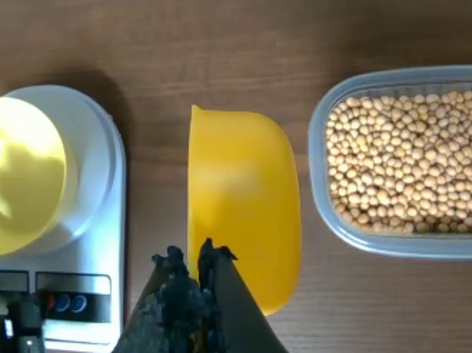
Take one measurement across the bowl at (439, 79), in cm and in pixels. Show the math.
Real size ≈ 12.1 cm
Edge pixels: (454, 66), (454, 259)
Size in the image = 259 - 66 = 193 px
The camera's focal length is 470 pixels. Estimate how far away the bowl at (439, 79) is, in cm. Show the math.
Distance from the camera = focal length * real size / size in the image = 470 * 12.1 / 193 = 29.5 cm
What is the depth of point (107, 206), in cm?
38.3
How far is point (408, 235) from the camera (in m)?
0.297
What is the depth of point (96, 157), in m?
0.381
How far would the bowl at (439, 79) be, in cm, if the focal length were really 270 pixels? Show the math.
Distance from the camera = focal length * real size / size in the image = 270 * 12.1 / 193 = 16.9 cm
